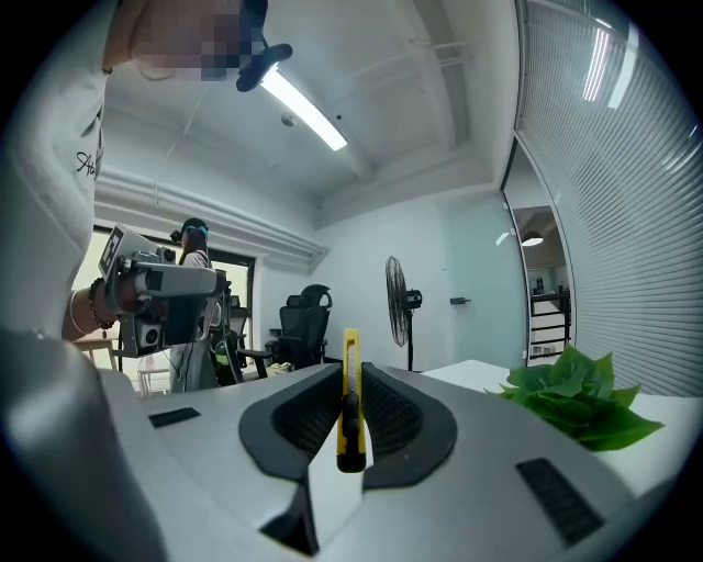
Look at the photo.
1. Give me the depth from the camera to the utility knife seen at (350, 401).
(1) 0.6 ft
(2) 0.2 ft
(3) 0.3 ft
3
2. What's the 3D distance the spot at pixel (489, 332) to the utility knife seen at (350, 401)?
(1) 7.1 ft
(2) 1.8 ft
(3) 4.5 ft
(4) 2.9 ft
1
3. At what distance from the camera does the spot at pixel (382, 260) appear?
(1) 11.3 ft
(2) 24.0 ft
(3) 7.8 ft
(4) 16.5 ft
3
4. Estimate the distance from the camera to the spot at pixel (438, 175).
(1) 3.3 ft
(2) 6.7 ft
2
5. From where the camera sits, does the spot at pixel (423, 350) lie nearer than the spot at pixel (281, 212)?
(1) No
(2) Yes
2
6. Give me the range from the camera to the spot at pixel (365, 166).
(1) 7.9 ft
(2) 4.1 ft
1
